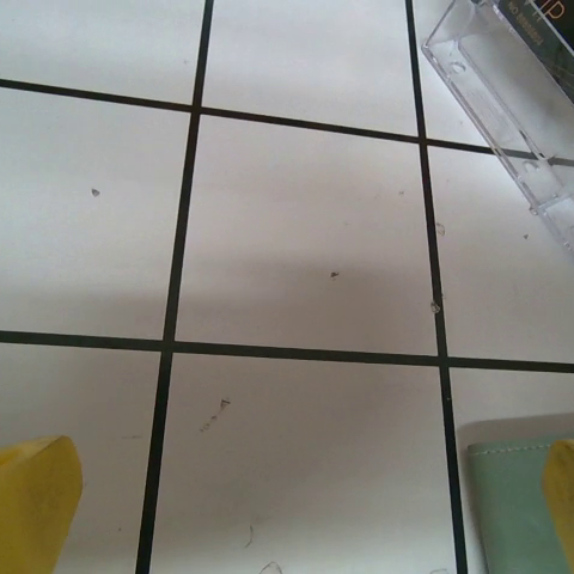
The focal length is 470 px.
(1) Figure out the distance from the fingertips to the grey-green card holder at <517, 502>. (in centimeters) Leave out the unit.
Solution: 10.5
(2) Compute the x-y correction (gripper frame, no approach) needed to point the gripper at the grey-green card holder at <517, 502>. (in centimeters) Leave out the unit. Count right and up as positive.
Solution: 7.1, -6.5
